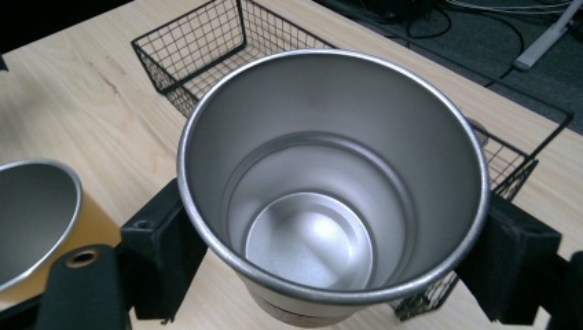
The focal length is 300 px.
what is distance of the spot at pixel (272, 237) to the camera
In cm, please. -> 12 centimetres
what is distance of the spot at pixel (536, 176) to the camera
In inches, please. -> 12 inches
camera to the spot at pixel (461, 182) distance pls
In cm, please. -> 8 centimetres
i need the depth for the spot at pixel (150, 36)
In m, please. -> 0.46 metres
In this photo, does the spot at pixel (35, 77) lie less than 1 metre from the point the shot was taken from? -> yep
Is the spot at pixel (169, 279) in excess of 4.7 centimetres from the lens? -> yep
